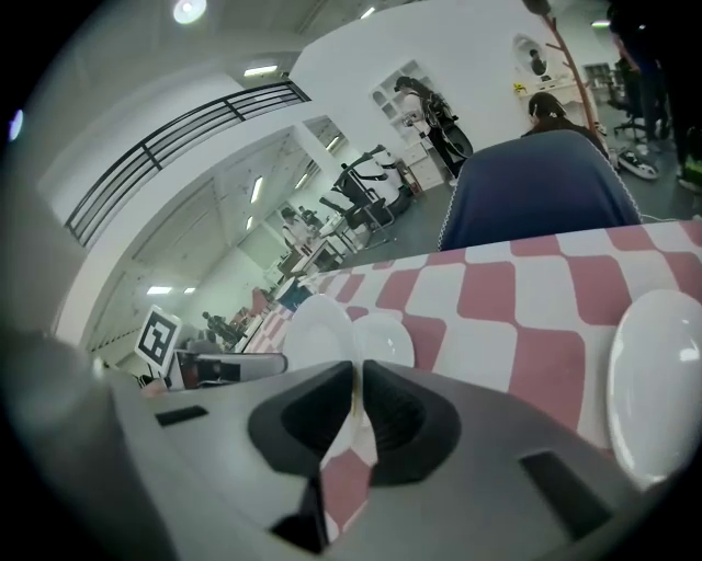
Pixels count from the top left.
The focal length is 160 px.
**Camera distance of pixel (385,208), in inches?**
89.4

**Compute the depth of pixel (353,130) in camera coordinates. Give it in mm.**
2599

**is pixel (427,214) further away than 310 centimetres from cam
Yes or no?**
No.

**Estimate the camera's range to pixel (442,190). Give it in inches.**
84.0

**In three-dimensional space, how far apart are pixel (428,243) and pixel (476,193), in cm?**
138.7

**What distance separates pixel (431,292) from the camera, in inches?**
8.7

